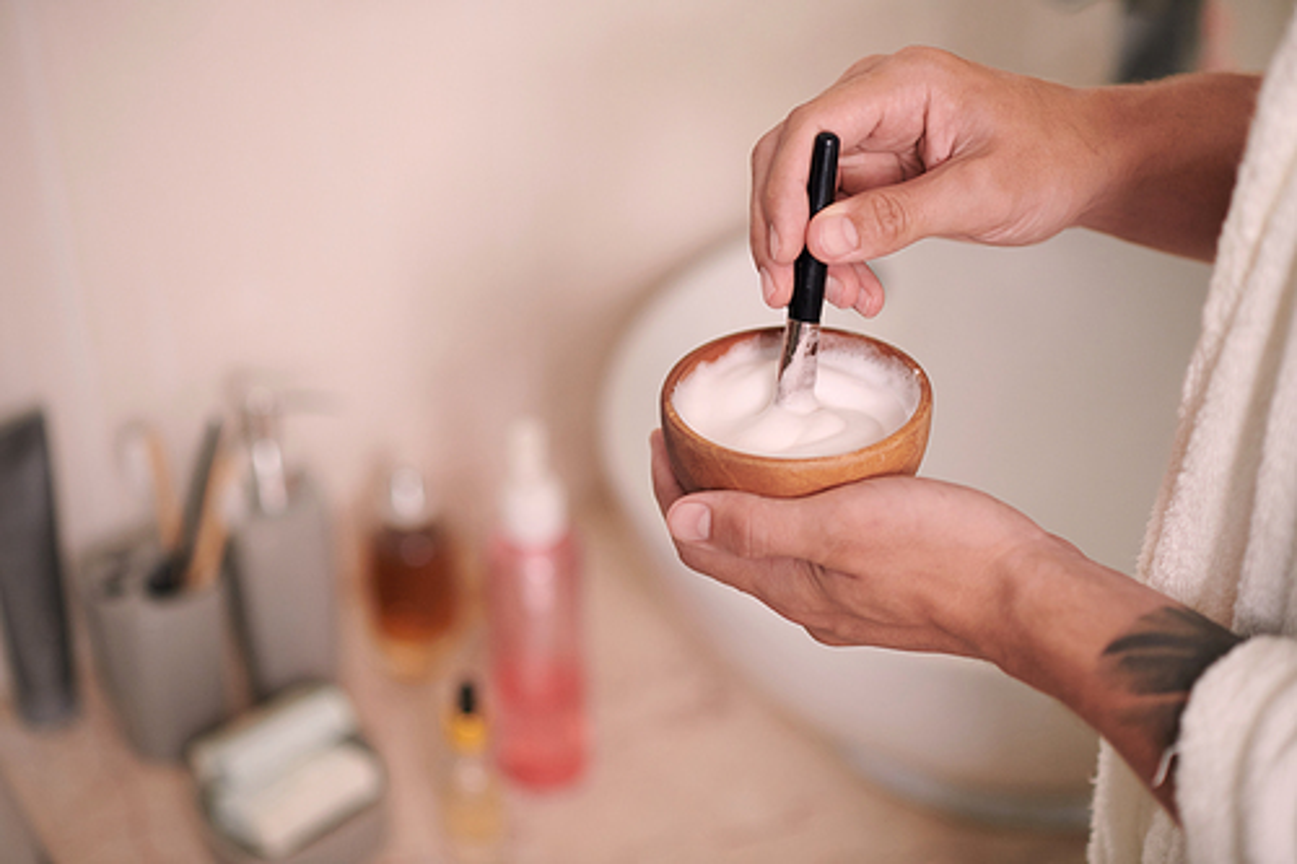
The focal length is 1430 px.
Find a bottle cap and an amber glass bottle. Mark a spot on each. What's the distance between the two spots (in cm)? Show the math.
Bottle cap: at (533, 489), depth ≈ 76.9 cm
Amber glass bottle: at (413, 579), depth ≈ 81.9 cm
Offset in the image plane ≈ 9.0 cm
Depth offset = 81.9 - 76.9 = 5.0 cm
Total distance = sqrt(offset in the image plane^2 + depth offset^2) = sqrt(9.0^2 + 5.0^2) = 10.3 cm
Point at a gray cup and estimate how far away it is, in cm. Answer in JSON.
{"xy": [156, 649], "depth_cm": 72.3}
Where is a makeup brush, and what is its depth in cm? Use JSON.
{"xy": [808, 284], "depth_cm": 53.1}
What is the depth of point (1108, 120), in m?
0.599
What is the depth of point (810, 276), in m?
0.531
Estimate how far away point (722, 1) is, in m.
0.838
